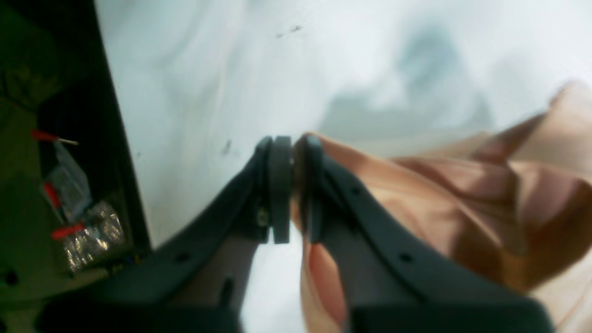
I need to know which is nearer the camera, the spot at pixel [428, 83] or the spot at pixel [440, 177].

The spot at pixel [440, 177]

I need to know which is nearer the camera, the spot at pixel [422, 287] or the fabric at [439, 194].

The spot at pixel [422, 287]

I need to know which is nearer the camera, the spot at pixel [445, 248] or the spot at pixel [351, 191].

The spot at pixel [351, 191]

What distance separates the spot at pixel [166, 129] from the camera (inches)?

9.7 in

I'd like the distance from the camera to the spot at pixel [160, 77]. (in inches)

10.1 in

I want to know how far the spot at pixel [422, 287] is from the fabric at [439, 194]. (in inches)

5.6 in

